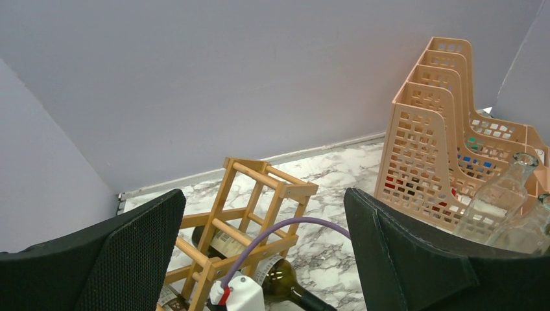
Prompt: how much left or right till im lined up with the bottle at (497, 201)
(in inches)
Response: right: 13.5

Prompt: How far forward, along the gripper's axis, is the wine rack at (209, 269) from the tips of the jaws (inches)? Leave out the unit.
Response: 1.4

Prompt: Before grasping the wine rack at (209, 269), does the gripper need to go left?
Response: yes

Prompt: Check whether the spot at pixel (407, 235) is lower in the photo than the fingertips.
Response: yes

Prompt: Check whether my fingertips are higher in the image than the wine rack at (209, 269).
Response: yes

